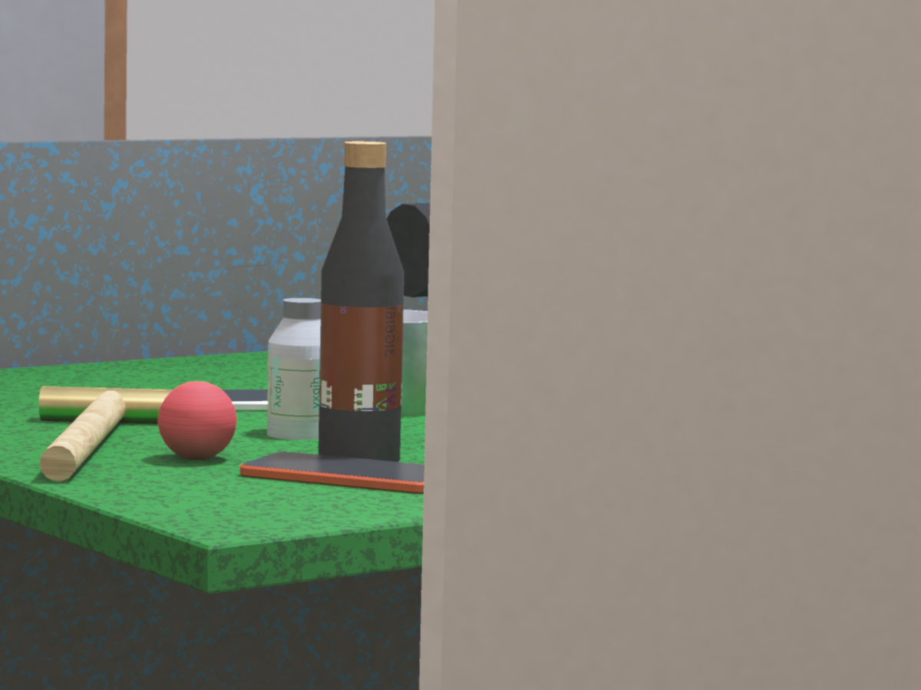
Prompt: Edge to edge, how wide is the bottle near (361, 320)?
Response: About 0.06 m, judging by the image.

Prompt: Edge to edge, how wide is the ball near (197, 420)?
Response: About 0.06 m, judging by the image.

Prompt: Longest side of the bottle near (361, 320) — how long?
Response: Maybe 0.23 m.

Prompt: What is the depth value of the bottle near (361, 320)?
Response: 1.96 m or so.

